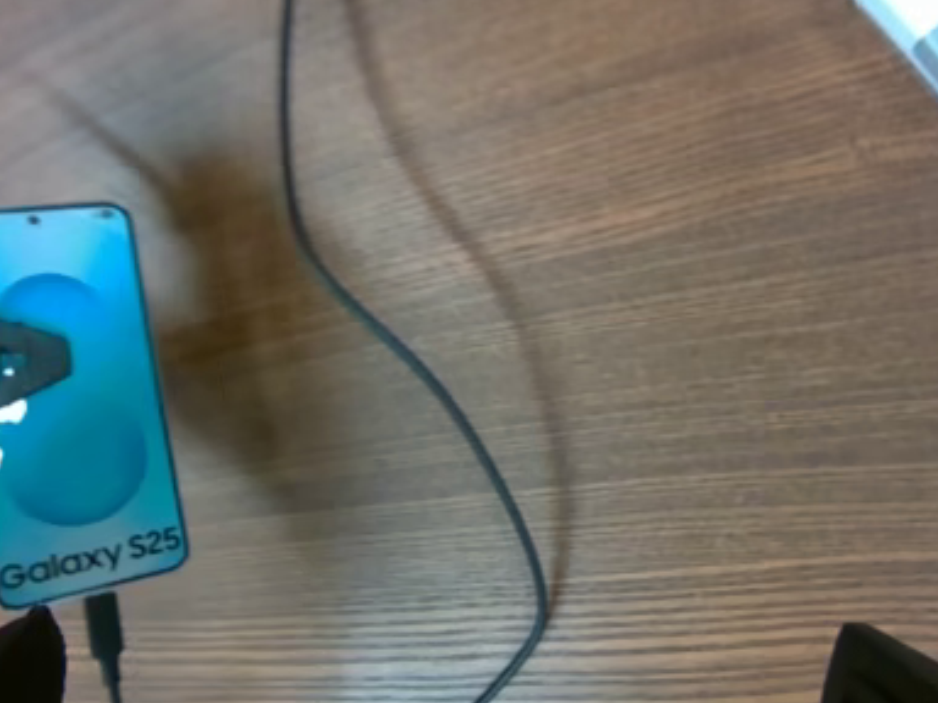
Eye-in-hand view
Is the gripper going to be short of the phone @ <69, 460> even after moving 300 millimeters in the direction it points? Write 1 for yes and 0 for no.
0

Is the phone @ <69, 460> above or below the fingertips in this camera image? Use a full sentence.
The phone @ <69, 460> appears above the fingertips in the camera image.

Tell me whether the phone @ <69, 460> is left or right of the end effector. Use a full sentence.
To bring the tool in line with the phone @ <69, 460>, nudge it left.

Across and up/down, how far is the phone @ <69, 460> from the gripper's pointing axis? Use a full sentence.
The in-plane displacement from the gripper axis to the phone @ <69, 460> amounts to 136 millimeters left and 77 millimeters down.

